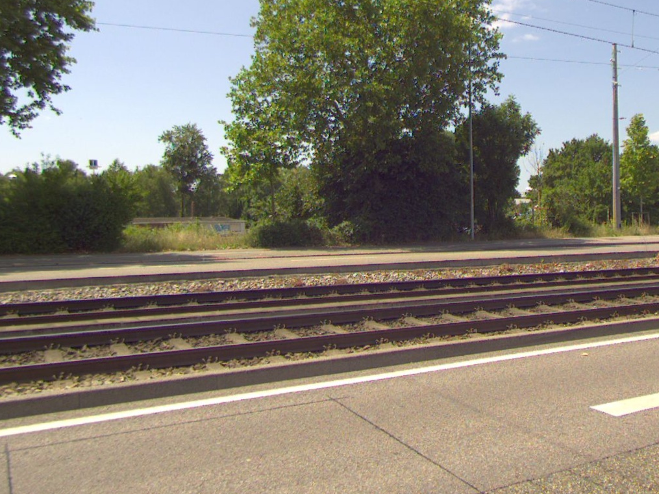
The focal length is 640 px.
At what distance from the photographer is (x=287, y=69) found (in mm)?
28554

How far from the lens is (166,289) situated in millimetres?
11775

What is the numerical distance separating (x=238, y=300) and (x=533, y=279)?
6194mm

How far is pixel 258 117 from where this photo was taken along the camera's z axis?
26956 mm

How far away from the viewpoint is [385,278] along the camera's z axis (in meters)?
12.9

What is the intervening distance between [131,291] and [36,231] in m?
13.6

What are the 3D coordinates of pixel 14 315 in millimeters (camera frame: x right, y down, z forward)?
(-4067, 840, 8716)

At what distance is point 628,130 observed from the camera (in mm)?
44021

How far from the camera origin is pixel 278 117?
89.5ft

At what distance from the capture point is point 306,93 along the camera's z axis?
94.4 ft

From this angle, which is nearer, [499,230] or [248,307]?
[248,307]

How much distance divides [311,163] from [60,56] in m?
13.1

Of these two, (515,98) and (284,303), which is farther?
(515,98)

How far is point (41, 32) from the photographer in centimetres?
2209

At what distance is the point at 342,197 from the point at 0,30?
16.2m

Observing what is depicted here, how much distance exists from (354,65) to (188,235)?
1019 cm

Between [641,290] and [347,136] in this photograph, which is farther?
[347,136]

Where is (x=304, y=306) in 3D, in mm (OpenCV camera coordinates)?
(-344, 813, 9445)

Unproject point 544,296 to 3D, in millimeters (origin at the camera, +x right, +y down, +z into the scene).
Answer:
(3694, 814, 10785)

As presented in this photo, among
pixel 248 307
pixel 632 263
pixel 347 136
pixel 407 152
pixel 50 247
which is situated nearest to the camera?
pixel 248 307

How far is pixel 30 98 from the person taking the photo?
23.2 metres

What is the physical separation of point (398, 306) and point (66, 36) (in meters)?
19.3

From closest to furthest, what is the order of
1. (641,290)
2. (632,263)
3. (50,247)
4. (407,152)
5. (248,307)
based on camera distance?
1. (248,307)
2. (641,290)
3. (632,263)
4. (50,247)
5. (407,152)
